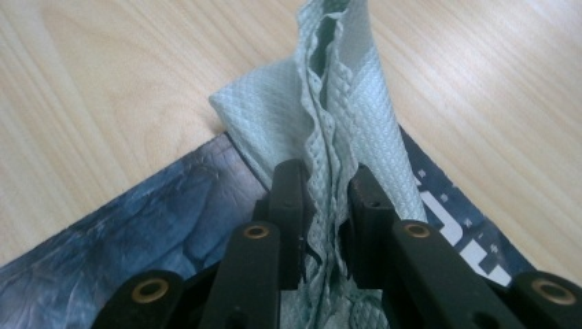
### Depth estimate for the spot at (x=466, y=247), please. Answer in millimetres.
Around 120 mm.

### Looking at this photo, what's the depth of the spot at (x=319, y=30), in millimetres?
It's 93 mm away.

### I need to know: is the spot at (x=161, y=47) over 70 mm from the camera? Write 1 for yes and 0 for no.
1

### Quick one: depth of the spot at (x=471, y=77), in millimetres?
It's about 164 mm away.

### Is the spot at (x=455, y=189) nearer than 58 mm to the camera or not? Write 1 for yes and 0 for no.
0

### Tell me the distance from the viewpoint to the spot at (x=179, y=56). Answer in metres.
I'd estimate 0.139 m.

